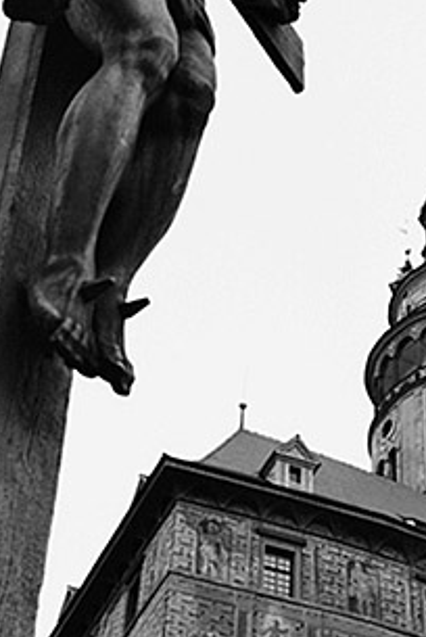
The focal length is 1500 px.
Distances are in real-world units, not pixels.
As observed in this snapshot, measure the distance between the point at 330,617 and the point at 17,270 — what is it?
30011 millimetres

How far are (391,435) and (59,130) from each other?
4648cm

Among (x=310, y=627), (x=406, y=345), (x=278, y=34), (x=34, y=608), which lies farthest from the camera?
(x=406, y=345)

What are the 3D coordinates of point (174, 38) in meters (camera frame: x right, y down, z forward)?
(-0.07, -0.53, 2.87)

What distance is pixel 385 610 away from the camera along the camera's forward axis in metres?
32.6

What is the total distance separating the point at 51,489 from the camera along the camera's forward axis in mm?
2490

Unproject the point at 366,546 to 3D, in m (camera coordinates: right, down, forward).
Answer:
(3.44, 5.11, 33.45)

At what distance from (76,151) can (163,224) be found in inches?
10.9

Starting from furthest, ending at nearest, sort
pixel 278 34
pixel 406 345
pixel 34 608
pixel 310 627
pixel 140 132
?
pixel 406 345
pixel 310 627
pixel 278 34
pixel 140 132
pixel 34 608

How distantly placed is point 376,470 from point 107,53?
46.5 meters

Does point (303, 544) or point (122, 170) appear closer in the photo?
point (122, 170)

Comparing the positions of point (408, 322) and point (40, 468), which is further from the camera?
point (408, 322)

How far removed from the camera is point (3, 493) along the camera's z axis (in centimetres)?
242

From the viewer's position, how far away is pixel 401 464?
47.3m

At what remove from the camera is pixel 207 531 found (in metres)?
31.8

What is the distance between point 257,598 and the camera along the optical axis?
31.3m

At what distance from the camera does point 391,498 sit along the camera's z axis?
39.6 m

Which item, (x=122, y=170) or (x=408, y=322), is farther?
(x=408, y=322)

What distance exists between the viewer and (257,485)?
3255 centimetres

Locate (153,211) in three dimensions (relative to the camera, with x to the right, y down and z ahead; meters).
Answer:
(-0.11, -0.20, 2.83)

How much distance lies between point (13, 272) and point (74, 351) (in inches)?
10.8

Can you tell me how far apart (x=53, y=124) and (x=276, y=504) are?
99.2 ft

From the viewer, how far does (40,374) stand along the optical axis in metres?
2.58
